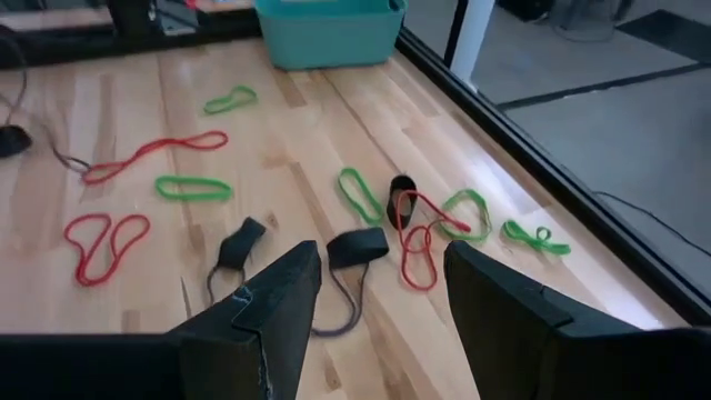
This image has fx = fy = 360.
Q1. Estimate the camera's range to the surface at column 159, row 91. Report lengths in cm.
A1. 45.4 centimeters

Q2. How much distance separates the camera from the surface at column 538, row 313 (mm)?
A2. 64 millimeters

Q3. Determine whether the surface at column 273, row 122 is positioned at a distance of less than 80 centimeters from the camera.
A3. yes

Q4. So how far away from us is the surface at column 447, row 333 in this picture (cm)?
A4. 26.8 centimeters

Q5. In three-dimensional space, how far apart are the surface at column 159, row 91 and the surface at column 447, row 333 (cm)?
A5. 43.6 centimeters

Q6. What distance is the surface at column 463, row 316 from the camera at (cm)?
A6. 9.2 centimeters

